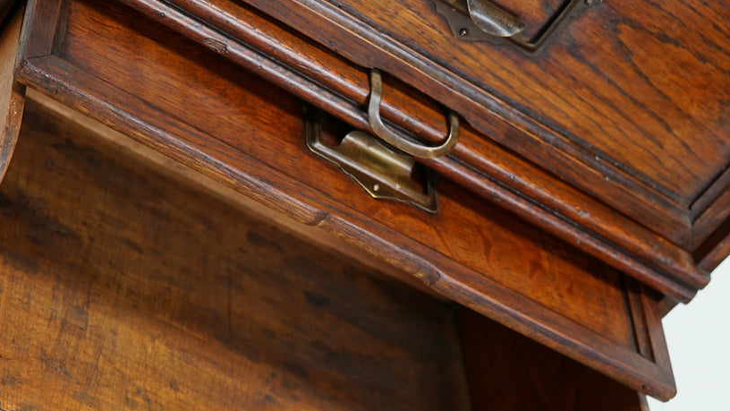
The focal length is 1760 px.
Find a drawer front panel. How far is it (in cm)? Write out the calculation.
Pixel: (319, 190)
Edge pixels: (30, 24), (671, 376)
Size in the image = √((671 − 30)² + (376 − 24)²) = 731 px
Physical size ≈ 34.6 cm
Depth = focal length × physical size / size in the image = 1760 × 34.6 / 731 = 83.3 cm
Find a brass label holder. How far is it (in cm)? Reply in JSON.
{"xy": [476, 4], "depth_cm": 83.6}
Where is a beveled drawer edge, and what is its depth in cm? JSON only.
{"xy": [330, 98], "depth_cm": 84.4}
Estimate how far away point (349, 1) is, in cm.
83.6
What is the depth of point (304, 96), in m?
0.838
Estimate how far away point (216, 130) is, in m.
0.810
